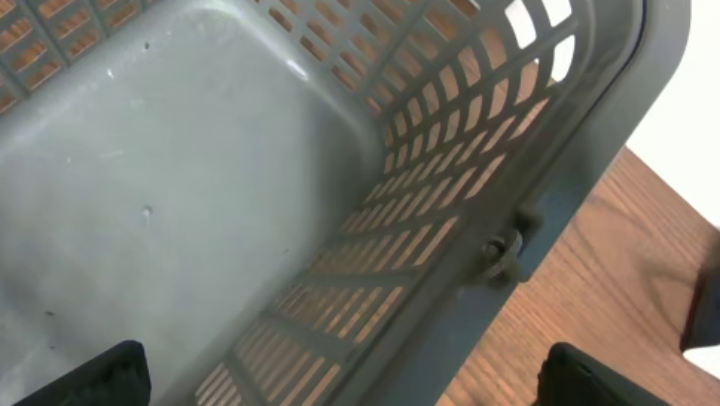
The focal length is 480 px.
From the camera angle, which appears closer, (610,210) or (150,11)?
(150,11)

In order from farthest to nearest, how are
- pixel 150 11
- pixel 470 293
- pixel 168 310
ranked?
1. pixel 150 11
2. pixel 168 310
3. pixel 470 293

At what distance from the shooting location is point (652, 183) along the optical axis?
1.754ft

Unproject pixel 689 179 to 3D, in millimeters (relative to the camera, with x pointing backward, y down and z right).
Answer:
(-522, -25, 349)

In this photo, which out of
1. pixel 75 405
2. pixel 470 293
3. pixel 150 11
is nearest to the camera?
pixel 75 405

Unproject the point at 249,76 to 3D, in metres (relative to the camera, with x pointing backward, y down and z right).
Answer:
(-0.401, -0.106, -0.093)

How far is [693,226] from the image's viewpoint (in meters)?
0.536

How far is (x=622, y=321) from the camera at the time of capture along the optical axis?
484 millimetres

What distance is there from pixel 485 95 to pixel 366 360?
0.661 feet

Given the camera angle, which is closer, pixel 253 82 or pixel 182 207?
pixel 182 207

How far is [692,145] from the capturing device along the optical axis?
48.9 cm

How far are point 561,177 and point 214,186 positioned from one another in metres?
0.285

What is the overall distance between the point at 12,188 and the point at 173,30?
0.559ft

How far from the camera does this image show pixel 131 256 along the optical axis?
0.342 metres

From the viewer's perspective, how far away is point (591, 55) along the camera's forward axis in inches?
7.68

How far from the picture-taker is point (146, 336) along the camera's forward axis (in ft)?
1.093

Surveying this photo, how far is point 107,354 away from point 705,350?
1.796 feet

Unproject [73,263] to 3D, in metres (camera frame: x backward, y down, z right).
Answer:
(-0.329, 0.043, -0.200)

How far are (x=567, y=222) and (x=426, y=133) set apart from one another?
0.717 ft

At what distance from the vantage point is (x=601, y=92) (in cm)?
16.6

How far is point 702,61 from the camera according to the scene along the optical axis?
1.387ft

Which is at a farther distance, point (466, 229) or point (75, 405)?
point (466, 229)

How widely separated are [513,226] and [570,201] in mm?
20
